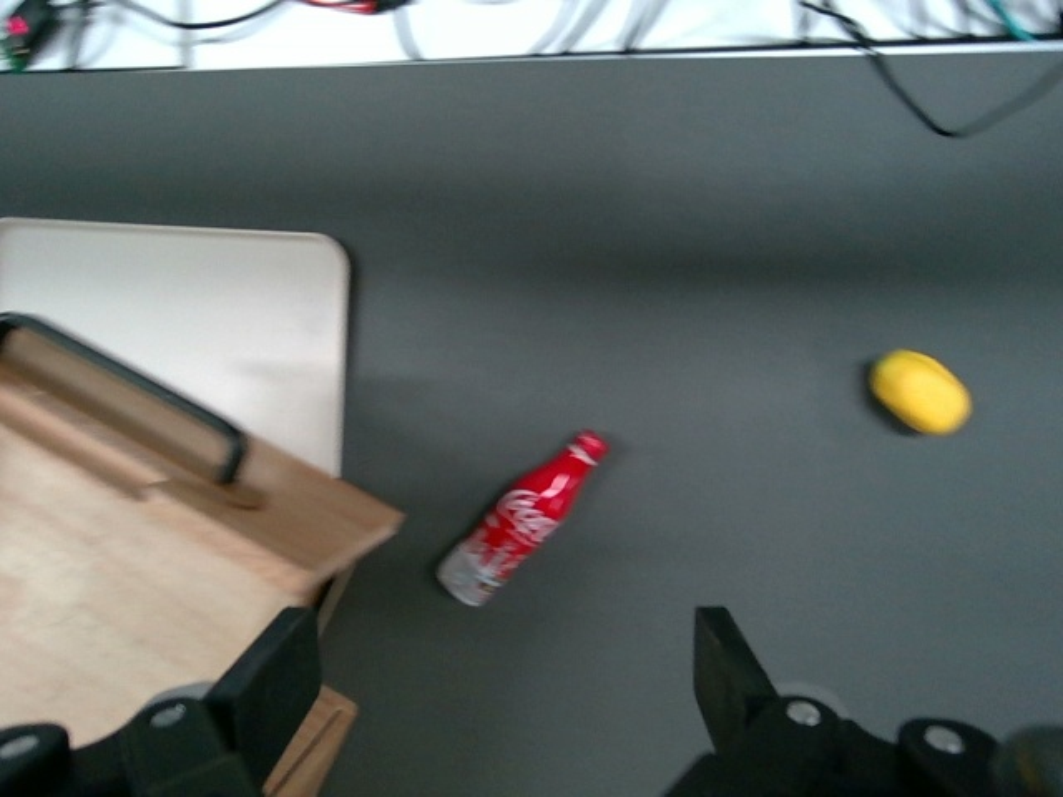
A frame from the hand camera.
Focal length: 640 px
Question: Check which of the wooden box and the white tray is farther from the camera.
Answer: The white tray.

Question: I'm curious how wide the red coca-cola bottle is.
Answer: 2.0 inches.

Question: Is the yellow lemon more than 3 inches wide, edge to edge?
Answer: No.

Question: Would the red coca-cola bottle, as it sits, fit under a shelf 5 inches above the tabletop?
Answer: Yes.

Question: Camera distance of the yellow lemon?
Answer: 20.8 inches.

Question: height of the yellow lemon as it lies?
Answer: 1.7 inches.

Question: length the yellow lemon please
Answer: 3.2 inches.

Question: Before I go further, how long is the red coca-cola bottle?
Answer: 7.5 inches.

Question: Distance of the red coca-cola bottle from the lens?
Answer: 22.0 inches.

